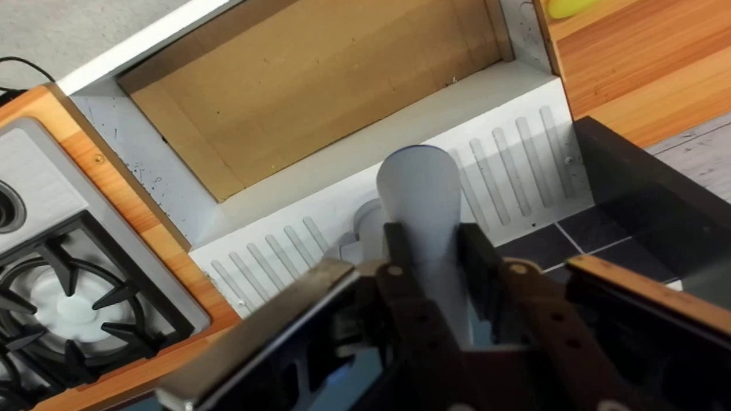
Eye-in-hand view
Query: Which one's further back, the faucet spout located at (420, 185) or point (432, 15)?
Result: point (432, 15)
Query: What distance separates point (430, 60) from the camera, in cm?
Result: 39.7 cm
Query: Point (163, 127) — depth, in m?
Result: 0.411 m
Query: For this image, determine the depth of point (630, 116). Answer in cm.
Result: 31.9 cm
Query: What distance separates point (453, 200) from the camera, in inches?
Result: 6.8 in
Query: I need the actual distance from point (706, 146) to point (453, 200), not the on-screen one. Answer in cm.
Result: 24.6 cm
